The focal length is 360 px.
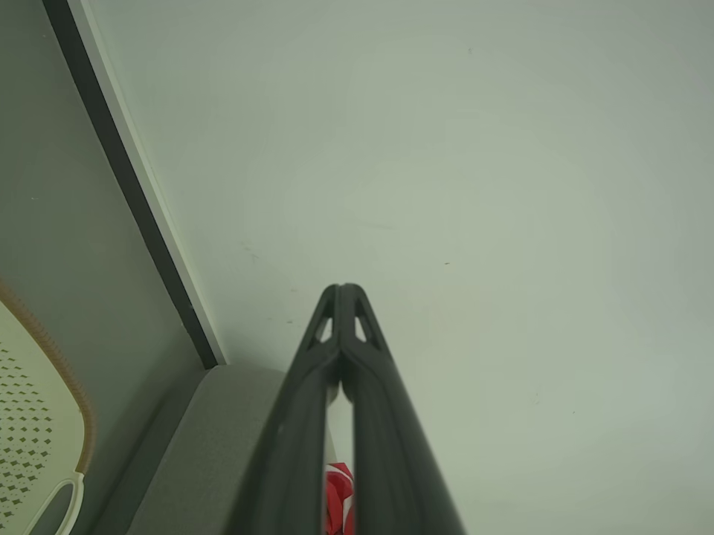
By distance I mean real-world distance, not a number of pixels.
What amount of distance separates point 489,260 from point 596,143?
0.751 ft

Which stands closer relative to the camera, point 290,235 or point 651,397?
point 290,235

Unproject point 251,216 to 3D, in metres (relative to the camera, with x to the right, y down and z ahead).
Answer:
(-0.187, -0.091, 0.636)

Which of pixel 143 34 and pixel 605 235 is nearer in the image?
pixel 143 34

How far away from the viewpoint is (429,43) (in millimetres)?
509

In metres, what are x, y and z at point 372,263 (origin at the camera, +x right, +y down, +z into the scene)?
(0.030, -0.007, 0.683)

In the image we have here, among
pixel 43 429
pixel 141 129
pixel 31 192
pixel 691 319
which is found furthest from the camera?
pixel 691 319

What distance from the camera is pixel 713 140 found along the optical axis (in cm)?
51.8

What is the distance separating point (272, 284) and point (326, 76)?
0.381 metres

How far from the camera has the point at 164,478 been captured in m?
0.553

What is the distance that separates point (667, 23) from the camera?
46.0cm

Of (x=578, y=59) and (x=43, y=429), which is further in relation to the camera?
(x=578, y=59)

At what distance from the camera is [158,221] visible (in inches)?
24.98

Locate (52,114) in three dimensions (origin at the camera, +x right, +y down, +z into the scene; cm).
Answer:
(-43.4, -22.1, 48.5)

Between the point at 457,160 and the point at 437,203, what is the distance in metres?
0.072

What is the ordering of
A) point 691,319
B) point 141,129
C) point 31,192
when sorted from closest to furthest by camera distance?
point 31,192 < point 141,129 < point 691,319

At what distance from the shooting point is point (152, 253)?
0.656 meters

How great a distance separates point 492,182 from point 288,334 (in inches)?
19.65

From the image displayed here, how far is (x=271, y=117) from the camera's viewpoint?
0.553 m

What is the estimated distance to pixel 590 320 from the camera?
2.254 feet

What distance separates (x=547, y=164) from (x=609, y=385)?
523 millimetres

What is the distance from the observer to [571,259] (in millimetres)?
627

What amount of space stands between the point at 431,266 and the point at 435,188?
0.137 meters
